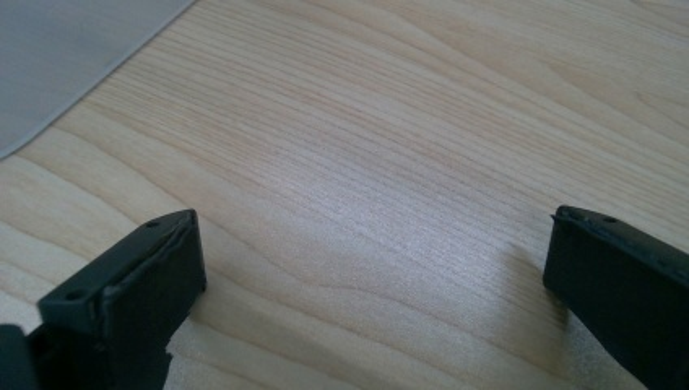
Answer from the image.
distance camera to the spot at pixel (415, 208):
10.5 cm
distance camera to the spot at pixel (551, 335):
8.9 cm
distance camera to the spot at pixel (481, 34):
14.0 cm
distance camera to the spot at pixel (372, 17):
14.5 cm
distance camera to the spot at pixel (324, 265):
9.7 cm
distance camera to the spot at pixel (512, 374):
8.5 cm
